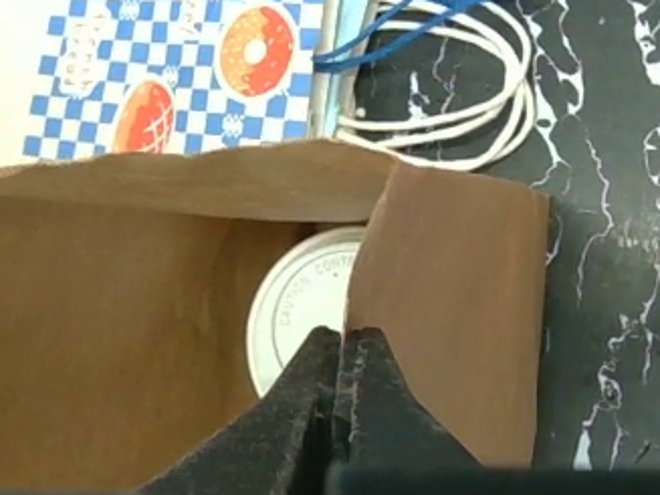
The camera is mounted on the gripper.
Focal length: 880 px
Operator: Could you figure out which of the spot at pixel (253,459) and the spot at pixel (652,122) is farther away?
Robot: the spot at pixel (652,122)
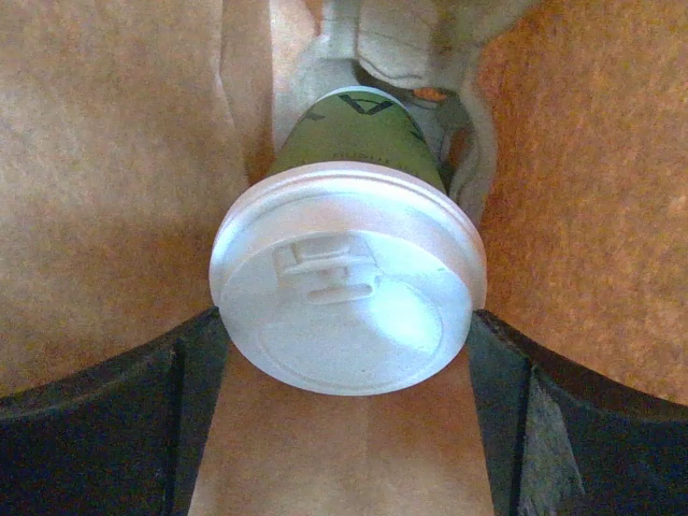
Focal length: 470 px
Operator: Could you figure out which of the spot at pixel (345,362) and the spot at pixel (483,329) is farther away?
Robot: the spot at pixel (345,362)
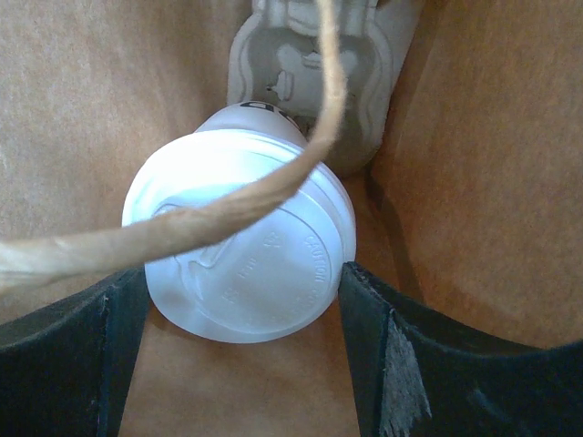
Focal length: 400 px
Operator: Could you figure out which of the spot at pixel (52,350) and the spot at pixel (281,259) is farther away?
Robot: the spot at pixel (281,259)
